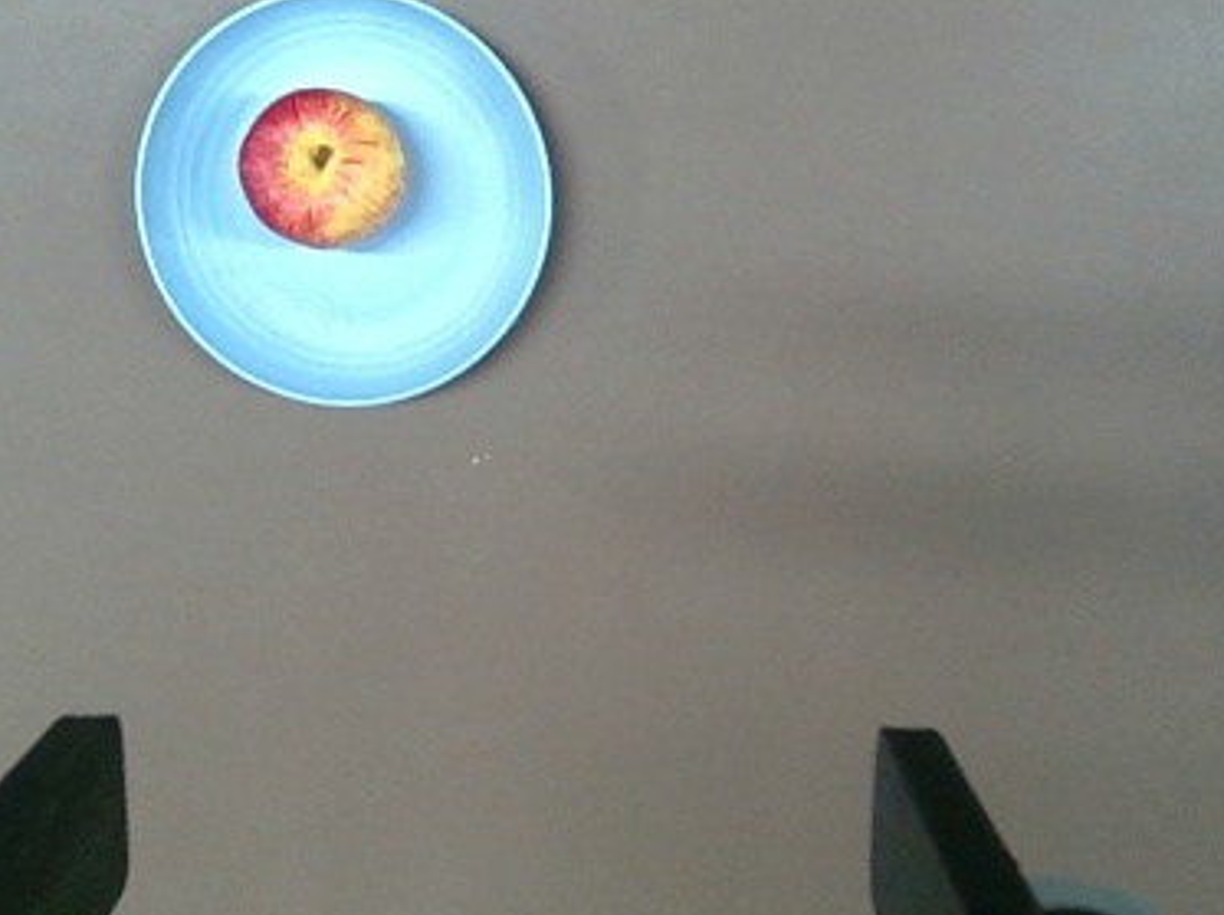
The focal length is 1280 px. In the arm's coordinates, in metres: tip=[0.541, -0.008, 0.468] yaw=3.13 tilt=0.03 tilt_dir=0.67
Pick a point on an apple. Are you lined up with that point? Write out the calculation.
Apple: at (319, 162)
Spot straight below the gripper: (584, 344)
Error right in the picture ≈ -0.113 m
Error up in the picture ≈ 0.092 m
Picture right, in the arm's axes = (cos(yaw), sin(yaw)) = (cos(3.13), sin(3.13)) = (-1.000, 0.012)
Picture up, in the arm's axes = (-sin(yaw), cos(yaw)) = (-0.012, -1.000)
Move = error right × picture right + error up × picture up = -0.113 × (-1.000, 0.012) + 0.092 × (-0.012, -1.000) = (0.112, -0.093) m
Target = tip + move = (0.541, -0.008) + (0.112, -0.093) = (0.653, -0.101) m
Length of the move = √(0.112² + (-0.093)²) = 0.146 m
Lined up (within 0.02 m)? 0.146 ≥ 0.02, so no
